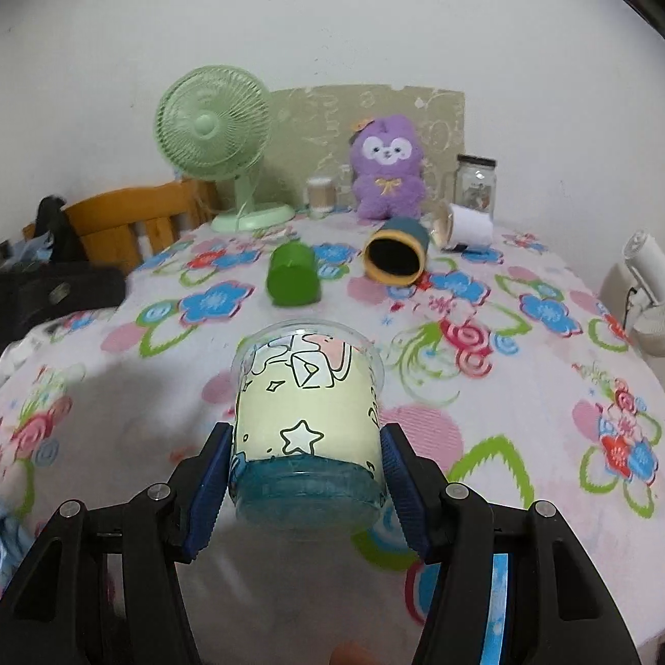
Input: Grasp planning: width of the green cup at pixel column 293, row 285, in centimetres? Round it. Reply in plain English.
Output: The green cup at pixel column 293, row 285 is approximately 5 cm in width.
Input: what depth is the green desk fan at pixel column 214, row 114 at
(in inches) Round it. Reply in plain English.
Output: The green desk fan at pixel column 214, row 114 is at a depth of 15 in.
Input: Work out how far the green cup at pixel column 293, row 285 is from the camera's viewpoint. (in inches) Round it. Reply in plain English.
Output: Looking through the camera, the green cup at pixel column 293, row 285 is about 11 in away.
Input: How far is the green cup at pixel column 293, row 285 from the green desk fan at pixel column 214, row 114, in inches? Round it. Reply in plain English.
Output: The distance of the green cup at pixel column 293, row 285 from the green desk fan at pixel column 214, row 114 is about 14 in.
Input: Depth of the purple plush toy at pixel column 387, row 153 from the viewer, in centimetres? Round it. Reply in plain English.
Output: The camera sees the purple plush toy at pixel column 387, row 153 at a depth of 48 cm.
